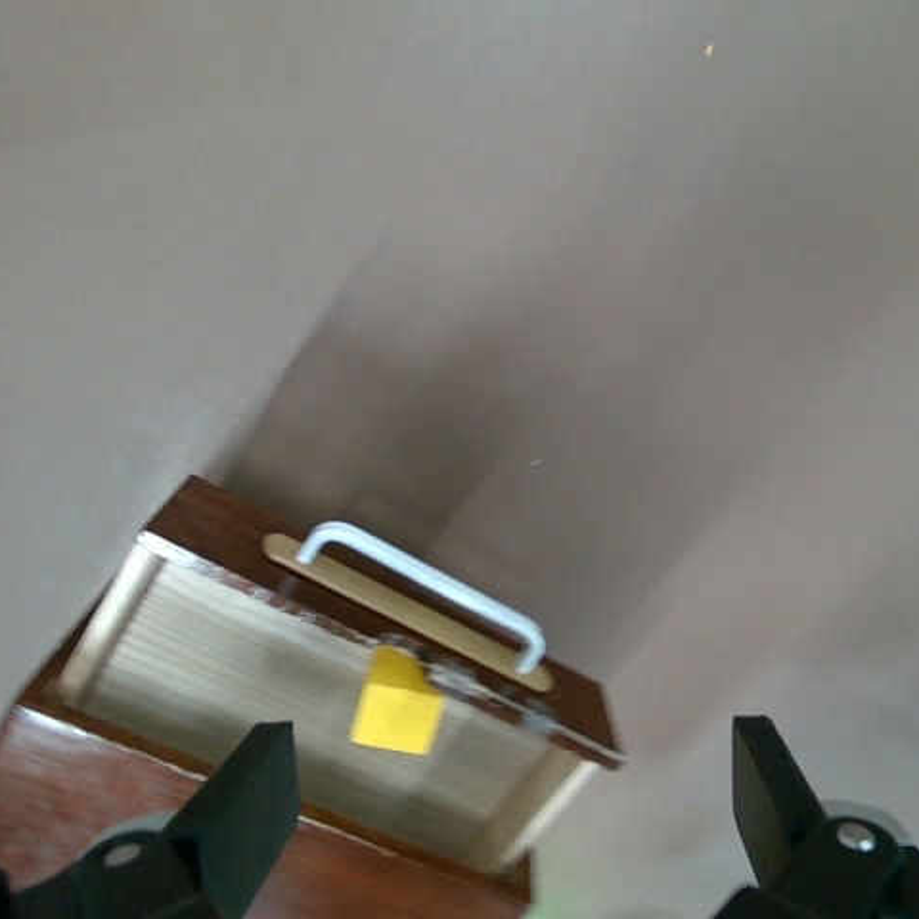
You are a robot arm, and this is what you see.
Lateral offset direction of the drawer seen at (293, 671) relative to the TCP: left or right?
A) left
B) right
A
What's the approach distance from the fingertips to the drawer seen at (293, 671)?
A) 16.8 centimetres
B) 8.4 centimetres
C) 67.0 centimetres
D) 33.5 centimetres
D
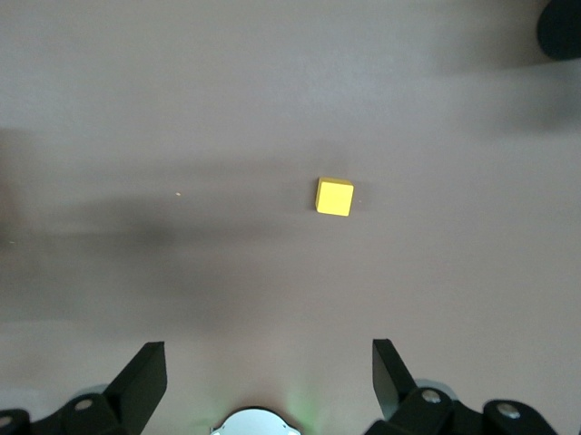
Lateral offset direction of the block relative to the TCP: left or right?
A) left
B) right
B
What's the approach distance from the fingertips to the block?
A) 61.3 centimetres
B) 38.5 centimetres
B
